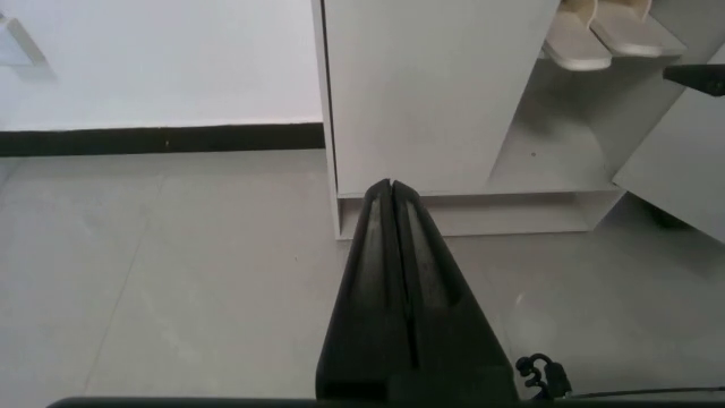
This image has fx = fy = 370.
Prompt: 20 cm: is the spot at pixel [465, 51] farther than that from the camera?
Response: yes

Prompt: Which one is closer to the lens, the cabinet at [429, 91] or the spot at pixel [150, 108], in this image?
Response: the cabinet at [429, 91]

